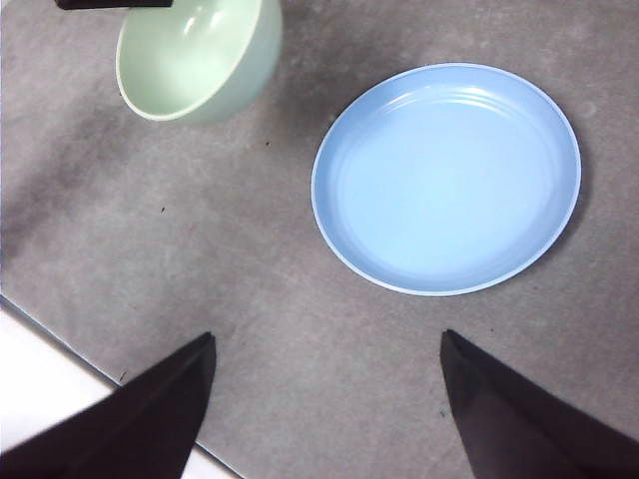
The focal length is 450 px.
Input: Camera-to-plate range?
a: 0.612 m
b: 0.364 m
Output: b
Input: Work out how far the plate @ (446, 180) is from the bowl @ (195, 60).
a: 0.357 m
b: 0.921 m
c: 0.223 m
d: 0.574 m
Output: c
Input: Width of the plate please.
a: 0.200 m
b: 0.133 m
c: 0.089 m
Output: a
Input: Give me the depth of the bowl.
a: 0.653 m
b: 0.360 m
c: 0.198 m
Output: b
